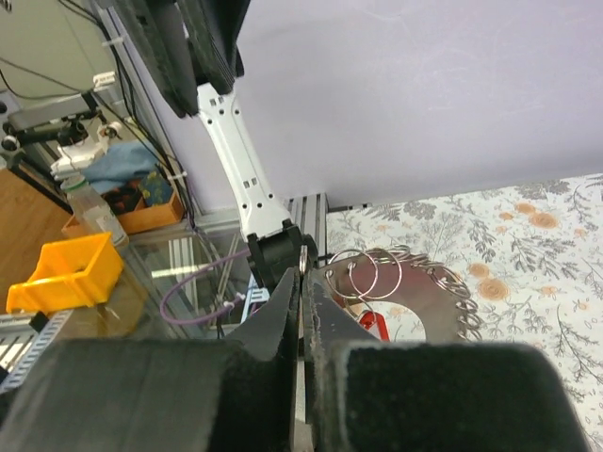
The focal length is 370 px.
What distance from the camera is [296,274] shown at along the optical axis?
13.6 cm

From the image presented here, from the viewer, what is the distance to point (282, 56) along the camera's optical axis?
637mm

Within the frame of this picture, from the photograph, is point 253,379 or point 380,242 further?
point 380,242

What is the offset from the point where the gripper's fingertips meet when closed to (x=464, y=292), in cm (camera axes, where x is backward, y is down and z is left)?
(-37.0, 6.9, -22.6)

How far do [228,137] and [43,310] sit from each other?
19.94 inches

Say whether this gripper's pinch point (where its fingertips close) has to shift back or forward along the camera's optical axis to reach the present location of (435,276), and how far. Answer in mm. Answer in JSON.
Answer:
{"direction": "forward", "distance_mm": 409}

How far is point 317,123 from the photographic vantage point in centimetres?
70.7

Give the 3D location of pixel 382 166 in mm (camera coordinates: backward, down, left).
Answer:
(-752, -131, -159)

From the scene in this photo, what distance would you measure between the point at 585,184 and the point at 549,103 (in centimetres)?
15.9

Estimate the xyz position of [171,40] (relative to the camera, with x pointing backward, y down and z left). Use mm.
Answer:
(-131, -68, 48)

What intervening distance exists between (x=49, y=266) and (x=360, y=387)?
858 millimetres

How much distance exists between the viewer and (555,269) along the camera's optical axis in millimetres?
513

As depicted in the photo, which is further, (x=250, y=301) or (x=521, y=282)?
(x=250, y=301)

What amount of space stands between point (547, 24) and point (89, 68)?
91.34 inches

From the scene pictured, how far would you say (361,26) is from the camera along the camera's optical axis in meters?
0.603

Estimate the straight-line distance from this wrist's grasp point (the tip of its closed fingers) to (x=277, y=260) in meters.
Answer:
0.312

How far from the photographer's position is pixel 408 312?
511 millimetres

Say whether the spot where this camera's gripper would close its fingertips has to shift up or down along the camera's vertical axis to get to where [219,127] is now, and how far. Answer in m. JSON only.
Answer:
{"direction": "up", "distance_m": 0.140}

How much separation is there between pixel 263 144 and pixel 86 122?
0.848 m

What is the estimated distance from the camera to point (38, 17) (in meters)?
1.971

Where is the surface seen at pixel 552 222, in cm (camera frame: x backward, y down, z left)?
(-58.7, -1.2, -39.8)

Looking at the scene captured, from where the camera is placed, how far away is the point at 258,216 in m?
0.456

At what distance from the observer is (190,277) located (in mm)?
672

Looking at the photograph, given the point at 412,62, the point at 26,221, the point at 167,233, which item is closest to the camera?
the point at 412,62

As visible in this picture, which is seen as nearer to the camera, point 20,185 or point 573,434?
point 573,434

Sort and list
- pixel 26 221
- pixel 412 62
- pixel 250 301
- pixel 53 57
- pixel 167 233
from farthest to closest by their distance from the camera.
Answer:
pixel 53 57, pixel 26 221, pixel 167 233, pixel 412 62, pixel 250 301

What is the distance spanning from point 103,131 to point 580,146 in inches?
51.58
